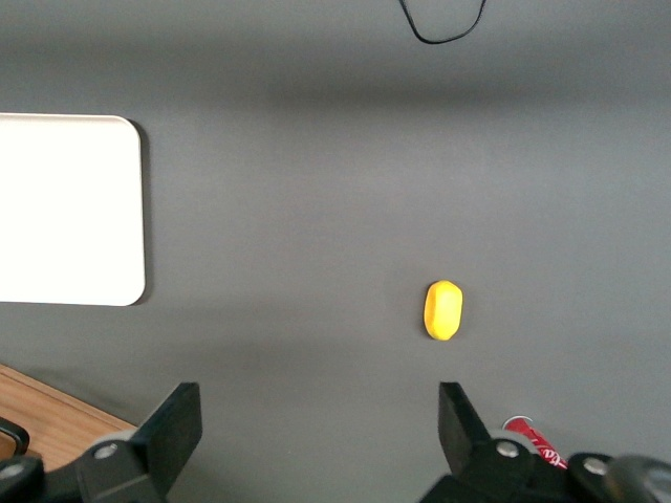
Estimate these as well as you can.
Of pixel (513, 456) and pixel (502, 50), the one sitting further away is pixel (502, 50).
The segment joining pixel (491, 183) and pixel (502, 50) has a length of 17.7 cm.
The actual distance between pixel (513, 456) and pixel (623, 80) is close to 63.0 cm.
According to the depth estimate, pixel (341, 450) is 61.1 cm from the camera.
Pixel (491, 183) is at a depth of 55.9 cm.
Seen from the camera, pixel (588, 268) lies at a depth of 57.2 cm.
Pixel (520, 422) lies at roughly 59.4 cm from the camera.
